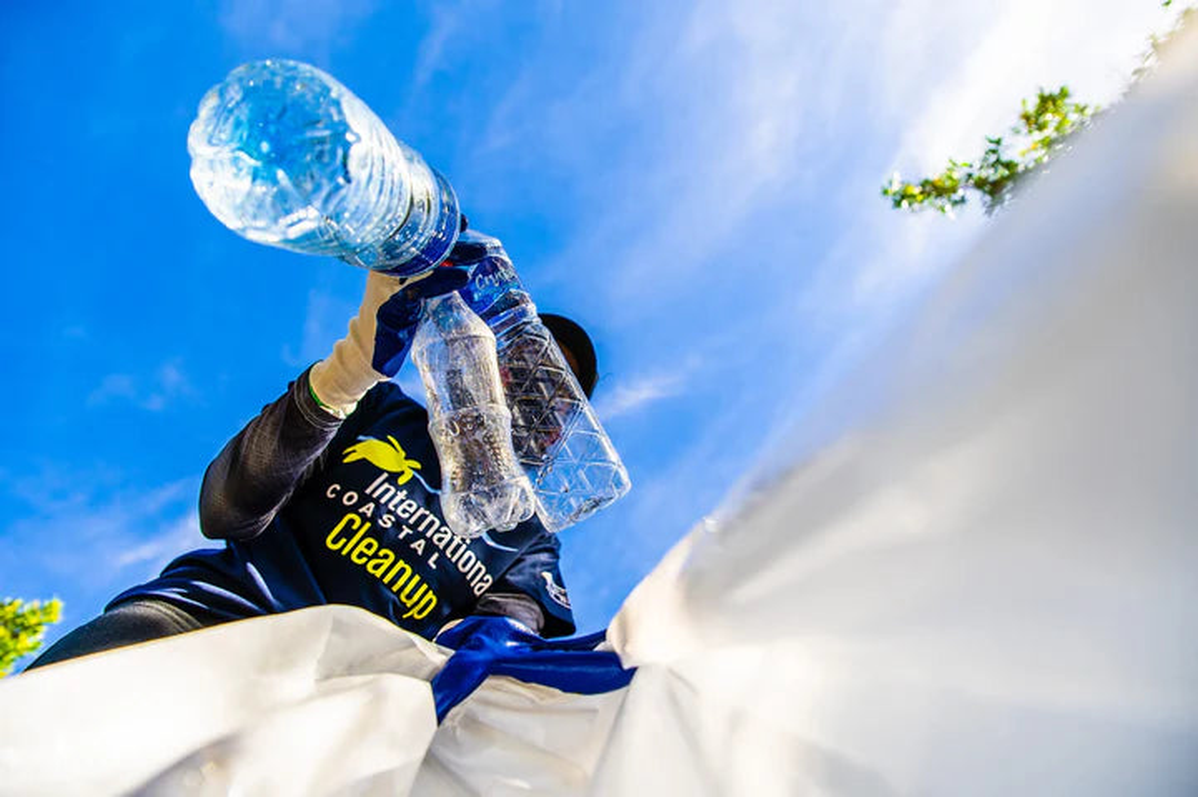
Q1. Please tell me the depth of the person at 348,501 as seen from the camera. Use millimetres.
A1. About 992 mm from the camera.

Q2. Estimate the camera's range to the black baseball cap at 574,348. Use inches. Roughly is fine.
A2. It's about 46 in away.

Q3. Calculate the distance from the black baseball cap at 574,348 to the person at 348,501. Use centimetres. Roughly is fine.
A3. Estimated: 39 cm.

